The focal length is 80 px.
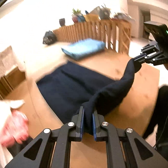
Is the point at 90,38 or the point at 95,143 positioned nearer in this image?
the point at 95,143

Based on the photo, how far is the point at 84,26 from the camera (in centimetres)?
68.9

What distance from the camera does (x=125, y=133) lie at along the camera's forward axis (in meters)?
0.057

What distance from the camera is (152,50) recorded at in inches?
4.67

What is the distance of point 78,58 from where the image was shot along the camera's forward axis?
0.517 metres

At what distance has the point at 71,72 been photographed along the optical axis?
1.271 ft

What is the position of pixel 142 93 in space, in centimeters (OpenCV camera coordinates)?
(23.3, 3.5, 25.2)

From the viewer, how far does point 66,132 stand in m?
0.062

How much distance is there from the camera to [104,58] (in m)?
0.483

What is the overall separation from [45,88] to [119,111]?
32.6 cm

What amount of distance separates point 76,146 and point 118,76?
12.94 inches

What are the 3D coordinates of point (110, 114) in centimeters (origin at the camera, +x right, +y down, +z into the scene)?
(8.2, 9.4, 22.4)

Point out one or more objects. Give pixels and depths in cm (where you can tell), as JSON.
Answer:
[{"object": "dark navy garment", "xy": [68, 85], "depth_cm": 33.4}, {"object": "wooden counter", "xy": [138, 93], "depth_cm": 25.6}, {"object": "slatted wooden railing", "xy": [96, 32], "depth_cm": 62.3}, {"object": "potted plants", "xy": [76, 14]}, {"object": "dark trouser leg", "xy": [164, 110]}, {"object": "folded light blue garment", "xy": [84, 48], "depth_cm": 55.0}]

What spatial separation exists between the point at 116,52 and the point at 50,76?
507 millimetres

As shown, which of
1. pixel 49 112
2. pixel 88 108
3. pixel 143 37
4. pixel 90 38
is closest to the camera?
pixel 88 108

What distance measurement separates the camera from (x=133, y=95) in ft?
0.834

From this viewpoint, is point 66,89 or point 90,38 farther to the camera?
point 90,38

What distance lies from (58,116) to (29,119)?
5.07 inches
